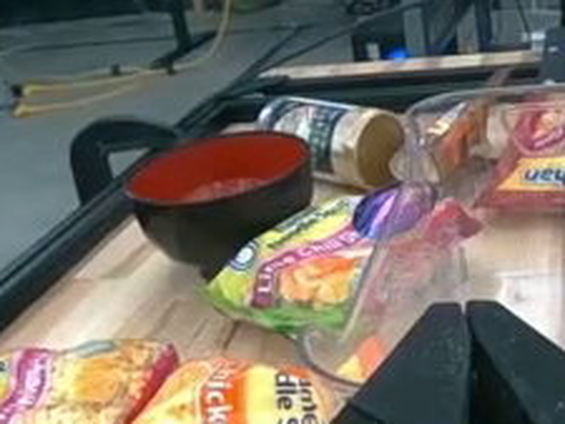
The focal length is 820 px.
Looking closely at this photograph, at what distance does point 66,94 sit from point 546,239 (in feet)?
14.185

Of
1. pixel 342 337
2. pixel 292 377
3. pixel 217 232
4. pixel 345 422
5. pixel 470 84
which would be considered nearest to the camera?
pixel 345 422

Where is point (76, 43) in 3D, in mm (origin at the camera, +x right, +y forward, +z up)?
(-1264, 5288, 1055)

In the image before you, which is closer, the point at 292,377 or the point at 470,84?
the point at 292,377

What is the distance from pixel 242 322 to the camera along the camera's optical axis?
46.3 cm

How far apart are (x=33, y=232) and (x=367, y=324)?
2.764m

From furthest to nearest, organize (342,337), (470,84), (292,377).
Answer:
(470,84) → (342,337) → (292,377)

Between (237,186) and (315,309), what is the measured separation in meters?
0.172

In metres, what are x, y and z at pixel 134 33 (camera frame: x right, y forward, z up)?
(-0.888, 5.140, 1.096)

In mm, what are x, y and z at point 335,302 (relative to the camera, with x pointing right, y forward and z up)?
(26, 390, -43)

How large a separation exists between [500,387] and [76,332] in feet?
1.437

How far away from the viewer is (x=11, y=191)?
3.438m

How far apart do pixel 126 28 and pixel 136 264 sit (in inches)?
191.37

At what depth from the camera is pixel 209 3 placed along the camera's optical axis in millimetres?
4939

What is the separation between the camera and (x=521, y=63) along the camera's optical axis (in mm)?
778

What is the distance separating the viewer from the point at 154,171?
53.5 cm

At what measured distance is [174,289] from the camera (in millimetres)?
515

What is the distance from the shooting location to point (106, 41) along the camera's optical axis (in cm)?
521.7

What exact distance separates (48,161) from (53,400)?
347.1 cm

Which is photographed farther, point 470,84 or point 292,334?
point 470,84

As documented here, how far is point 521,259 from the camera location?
18.30 inches

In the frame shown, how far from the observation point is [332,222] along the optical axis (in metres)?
0.469
